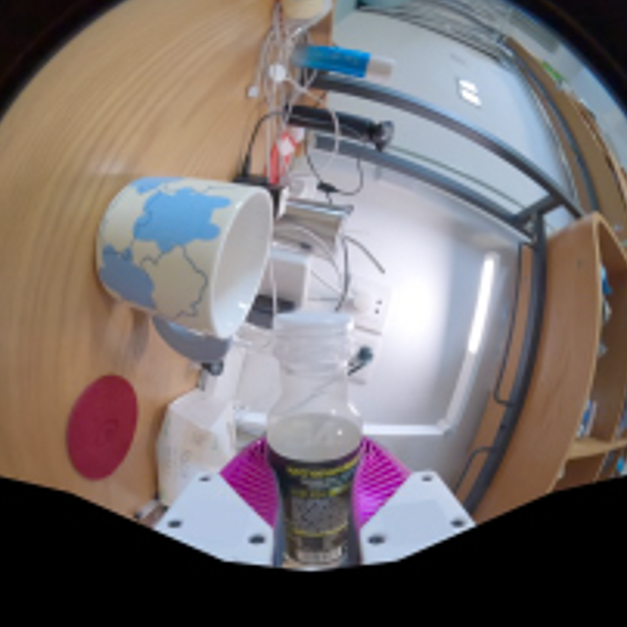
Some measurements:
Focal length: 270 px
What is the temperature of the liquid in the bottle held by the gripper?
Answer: Cannot be determined from the photo.
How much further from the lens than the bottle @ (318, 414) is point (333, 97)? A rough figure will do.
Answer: 33 centimetres
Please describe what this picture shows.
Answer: A gripper with magenta fingers holds a clear, dark-labelled bottle of liquid near a wooden desk bearing a blue-patterned cup, a round red disc and assorted cables, with a metal frame and wooden shelving in the background.
